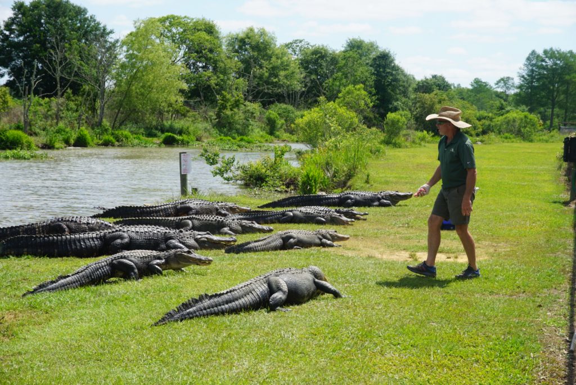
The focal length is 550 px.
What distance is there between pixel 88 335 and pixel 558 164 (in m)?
22.9

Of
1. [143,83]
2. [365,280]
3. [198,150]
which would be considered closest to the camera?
[365,280]

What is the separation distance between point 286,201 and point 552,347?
9004mm

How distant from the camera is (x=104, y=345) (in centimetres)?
427

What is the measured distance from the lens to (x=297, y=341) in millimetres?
4316

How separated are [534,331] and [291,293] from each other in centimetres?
219

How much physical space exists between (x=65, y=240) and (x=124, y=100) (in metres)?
39.5

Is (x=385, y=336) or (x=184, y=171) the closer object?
(x=385, y=336)

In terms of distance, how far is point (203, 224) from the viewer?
32.9 feet

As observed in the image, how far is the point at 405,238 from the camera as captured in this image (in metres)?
9.28

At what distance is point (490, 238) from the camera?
9.16m

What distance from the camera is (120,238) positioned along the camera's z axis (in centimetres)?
804

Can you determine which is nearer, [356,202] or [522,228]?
[522,228]

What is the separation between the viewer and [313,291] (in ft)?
18.3

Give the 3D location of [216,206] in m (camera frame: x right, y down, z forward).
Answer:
(-1.56, 0.30, 11.99)

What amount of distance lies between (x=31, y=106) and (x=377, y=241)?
125ft

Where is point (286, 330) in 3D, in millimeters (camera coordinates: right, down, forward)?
(-16, 1147, 4543)

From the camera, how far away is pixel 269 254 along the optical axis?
788 cm

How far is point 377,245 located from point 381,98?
57.0 m

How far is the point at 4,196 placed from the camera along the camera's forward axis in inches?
572

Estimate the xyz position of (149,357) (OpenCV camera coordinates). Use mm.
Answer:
(-1019, 1213, 4020)

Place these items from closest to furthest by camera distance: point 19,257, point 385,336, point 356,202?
point 385,336, point 19,257, point 356,202

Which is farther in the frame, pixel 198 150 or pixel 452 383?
pixel 198 150
